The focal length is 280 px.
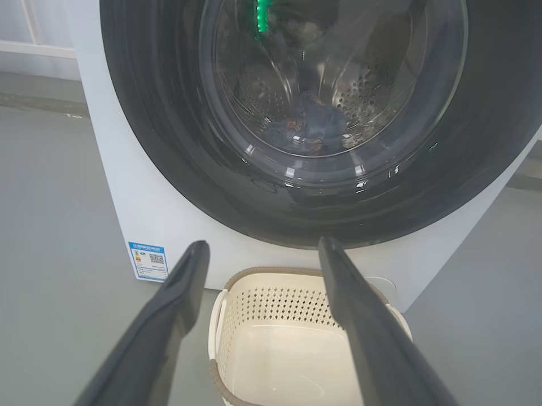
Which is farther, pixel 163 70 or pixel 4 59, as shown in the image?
pixel 4 59

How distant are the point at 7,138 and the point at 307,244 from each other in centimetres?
106.2

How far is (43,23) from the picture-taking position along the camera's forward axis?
3.028ft

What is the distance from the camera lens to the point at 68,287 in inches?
21.55

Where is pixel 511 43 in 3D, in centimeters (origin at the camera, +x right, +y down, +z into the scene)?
(23.0, -15.2, 24.6)

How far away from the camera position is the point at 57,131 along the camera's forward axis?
937 mm

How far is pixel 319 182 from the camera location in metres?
0.384

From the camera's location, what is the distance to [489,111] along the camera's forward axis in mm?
285

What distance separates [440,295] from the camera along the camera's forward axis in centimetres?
64.8

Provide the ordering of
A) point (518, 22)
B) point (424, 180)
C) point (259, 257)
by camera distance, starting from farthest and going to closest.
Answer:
point (259, 257)
point (424, 180)
point (518, 22)

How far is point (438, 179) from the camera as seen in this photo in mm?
338

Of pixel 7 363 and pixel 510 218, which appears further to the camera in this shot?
pixel 510 218

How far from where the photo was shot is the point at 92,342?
473mm

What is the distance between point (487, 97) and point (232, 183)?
0.308 metres

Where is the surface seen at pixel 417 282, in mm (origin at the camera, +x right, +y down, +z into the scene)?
(278, 152, 517)

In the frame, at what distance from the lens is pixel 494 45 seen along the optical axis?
0.253 meters

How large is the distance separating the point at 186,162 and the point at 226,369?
343 millimetres

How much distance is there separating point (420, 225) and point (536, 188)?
129.0 centimetres

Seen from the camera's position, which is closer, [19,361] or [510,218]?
[19,361]

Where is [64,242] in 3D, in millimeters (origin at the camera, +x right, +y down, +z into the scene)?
(-477, 93, 626)

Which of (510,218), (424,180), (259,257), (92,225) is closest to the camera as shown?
(424,180)

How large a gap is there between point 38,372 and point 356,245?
54.1 centimetres

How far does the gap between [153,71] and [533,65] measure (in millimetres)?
389
